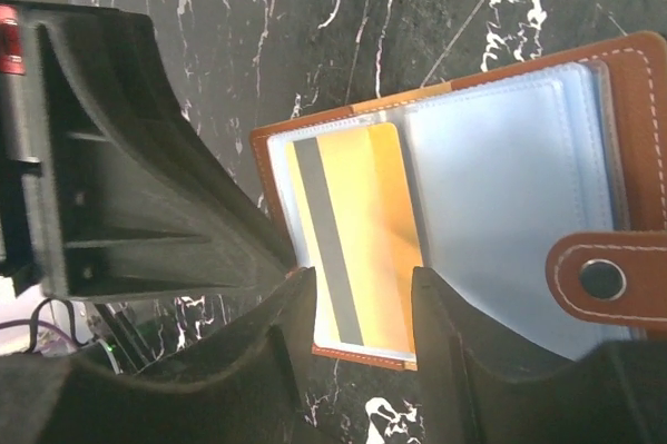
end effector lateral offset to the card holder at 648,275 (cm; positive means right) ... 6.5
